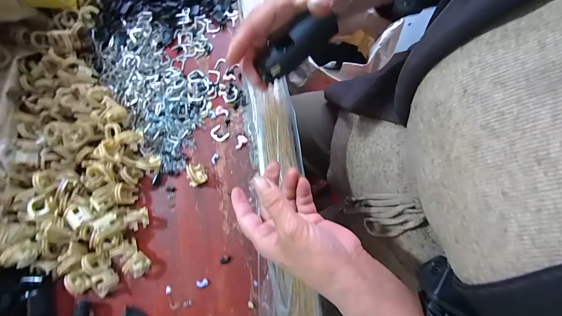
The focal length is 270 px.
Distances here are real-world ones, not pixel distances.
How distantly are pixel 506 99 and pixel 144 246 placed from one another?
334 millimetres

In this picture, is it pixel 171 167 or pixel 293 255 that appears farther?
pixel 171 167

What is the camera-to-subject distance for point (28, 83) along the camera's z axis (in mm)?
336

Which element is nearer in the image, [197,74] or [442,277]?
[442,277]

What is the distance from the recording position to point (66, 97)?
12.41 inches

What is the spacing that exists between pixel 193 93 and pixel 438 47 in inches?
10.43

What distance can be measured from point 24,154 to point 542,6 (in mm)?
452

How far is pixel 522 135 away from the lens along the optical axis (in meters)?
0.13

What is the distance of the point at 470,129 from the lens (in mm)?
146

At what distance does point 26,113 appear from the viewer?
0.33 m

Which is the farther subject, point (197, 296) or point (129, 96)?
point (129, 96)

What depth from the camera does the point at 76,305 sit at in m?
0.27

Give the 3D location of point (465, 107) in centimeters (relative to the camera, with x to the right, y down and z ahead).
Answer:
(10.3, -2.8, 14.9)

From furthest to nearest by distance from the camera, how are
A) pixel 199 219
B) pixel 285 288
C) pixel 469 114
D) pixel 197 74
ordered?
1. pixel 197 74
2. pixel 199 219
3. pixel 285 288
4. pixel 469 114

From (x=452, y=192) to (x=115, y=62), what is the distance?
0.39 m

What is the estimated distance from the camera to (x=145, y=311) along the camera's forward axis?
0.28 meters

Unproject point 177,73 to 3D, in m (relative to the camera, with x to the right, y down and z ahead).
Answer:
(-0.132, -0.108, 0.342)

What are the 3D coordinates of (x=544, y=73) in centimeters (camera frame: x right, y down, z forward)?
(12.3, -4.0, 12.5)

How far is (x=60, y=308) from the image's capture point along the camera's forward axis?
264mm

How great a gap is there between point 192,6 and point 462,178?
38.3 cm

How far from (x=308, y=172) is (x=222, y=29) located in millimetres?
264

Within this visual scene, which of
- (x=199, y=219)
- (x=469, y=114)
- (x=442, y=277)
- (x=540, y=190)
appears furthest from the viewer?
(x=199, y=219)

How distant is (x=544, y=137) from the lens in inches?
4.81
